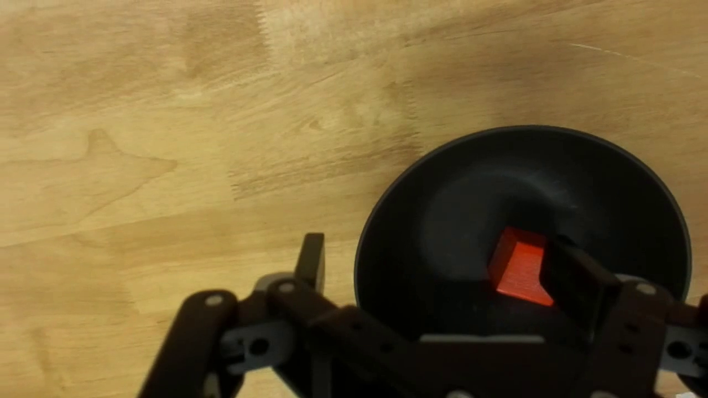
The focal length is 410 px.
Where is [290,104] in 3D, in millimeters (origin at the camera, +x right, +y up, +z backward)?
(-42, 63, -265)

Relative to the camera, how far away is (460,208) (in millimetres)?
271

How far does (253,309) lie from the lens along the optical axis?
11.3 centimetres

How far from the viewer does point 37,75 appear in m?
0.278

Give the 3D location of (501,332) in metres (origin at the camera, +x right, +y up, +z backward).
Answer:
(0.101, -0.091, -0.281)

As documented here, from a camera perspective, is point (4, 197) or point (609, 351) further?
point (4, 197)

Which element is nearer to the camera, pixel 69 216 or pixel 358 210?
pixel 358 210

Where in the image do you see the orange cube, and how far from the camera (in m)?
(525, 267), 0.246 m

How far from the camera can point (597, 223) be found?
0.803ft

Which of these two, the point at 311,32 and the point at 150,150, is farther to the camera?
the point at 150,150

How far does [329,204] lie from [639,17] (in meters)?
0.214

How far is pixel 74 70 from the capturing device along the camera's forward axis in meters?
0.274

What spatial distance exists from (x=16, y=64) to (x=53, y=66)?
27mm

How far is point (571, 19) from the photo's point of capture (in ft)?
0.758

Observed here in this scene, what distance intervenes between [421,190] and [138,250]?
0.727 ft

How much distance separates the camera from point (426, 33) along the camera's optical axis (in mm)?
243

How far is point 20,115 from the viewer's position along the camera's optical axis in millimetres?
289

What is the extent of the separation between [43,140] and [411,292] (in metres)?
0.285
